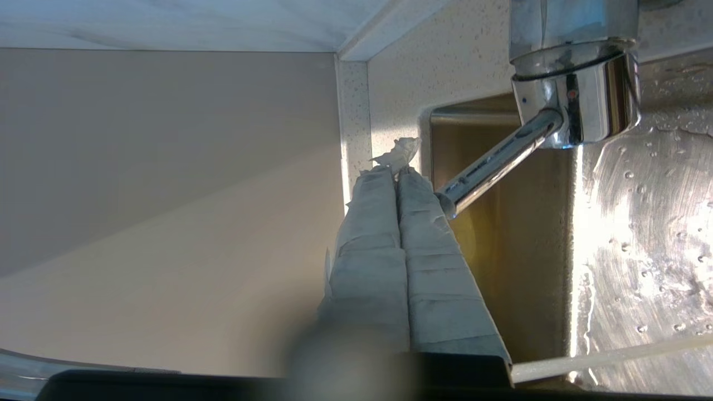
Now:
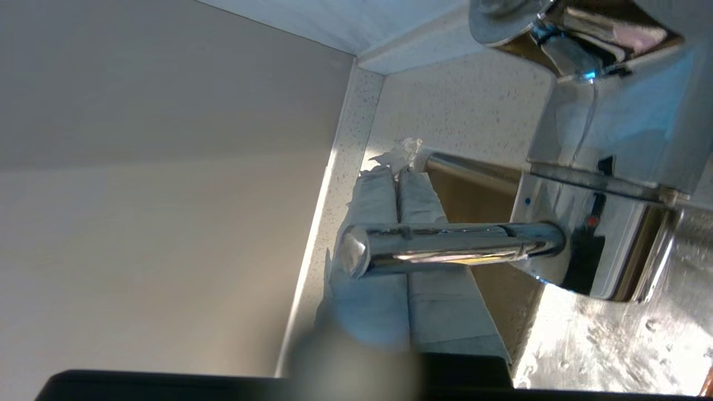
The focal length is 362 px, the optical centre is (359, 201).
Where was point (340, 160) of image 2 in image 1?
[351, 149]
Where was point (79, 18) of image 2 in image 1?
[94, 99]
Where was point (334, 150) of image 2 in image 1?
[343, 142]
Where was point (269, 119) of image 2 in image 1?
[278, 133]
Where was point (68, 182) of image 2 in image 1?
[126, 243]
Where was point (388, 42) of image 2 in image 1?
[362, 27]
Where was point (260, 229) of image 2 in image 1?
[300, 234]
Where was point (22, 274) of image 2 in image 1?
[114, 334]
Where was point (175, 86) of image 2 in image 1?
[189, 131]
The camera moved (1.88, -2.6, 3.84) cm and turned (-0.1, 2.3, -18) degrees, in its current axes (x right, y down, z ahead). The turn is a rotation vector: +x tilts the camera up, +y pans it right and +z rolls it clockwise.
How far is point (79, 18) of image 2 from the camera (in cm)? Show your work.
In image 1: (94, 99)
Lens distortion: small
With the camera's turn undone = (94, 99) rotated by (0.1, -2.3, 18) degrees = (118, 14)
Disparity in x = 118 - 79 = 39 px
Pixels from centre = 118 - 359 = -241 px
Depth = (focal length × move right - pixels from centre × move ahead) / disparity = (362 × 1.88 - (-241) × 3.84) / 39 = (680.56 - (-925.44)) / 39 = 1606 / 39 = 41.2 cm
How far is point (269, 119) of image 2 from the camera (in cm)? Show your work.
In image 1: (278, 133)
Lens distortion: small
With the camera's turn undone = (278, 133) rotated by (0.1, -2.3, 18) degrees = (288, 108)
Disparity in x = 288 - 269 = 19 px
Pixels from centre = 288 - 359 = -71 px
Depth = (focal length × move right - pixels from centre × move ahead) / disparity = (362 × 1.88 - (-71) × 3.84) / 19 = (680.56 - (-272.64)) / 19 = 953.2 / 19 = 50.2 cm
